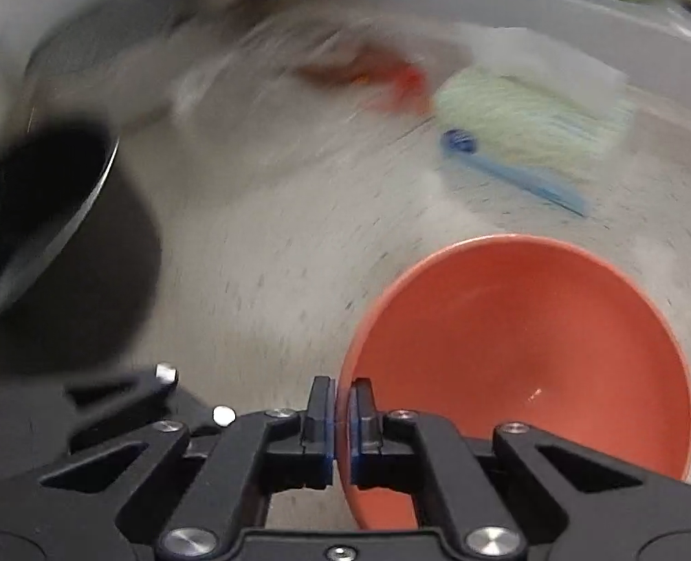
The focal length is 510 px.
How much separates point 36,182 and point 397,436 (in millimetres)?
425

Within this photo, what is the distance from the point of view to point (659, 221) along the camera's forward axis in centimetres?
31.4

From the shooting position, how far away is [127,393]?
163 millimetres

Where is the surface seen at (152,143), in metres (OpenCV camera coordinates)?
(-0.203, -0.144, 0.502)

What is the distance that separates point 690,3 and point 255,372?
1.387ft

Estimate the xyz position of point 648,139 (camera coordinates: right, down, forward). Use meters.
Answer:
(0.235, -0.109, 0.339)

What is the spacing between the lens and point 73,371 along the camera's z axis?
1.025ft

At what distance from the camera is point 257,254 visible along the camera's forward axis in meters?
0.373

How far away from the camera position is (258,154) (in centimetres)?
41.1

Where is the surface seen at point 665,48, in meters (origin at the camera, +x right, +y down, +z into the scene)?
(0.230, -0.165, 0.289)

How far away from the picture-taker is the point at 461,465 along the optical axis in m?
0.075

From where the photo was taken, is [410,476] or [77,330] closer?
[410,476]

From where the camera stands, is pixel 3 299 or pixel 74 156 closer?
pixel 3 299

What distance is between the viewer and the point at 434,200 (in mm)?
368

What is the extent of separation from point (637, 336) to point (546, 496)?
128 mm

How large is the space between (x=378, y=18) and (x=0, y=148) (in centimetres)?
35.5

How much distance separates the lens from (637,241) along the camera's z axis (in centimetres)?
30.8

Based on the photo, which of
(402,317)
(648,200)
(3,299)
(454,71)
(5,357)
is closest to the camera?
(402,317)

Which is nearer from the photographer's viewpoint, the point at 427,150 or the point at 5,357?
the point at 5,357

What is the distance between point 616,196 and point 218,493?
0.354 meters

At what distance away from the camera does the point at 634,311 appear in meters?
0.165

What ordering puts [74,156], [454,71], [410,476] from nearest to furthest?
[410,476] < [74,156] < [454,71]

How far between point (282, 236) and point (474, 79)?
185mm
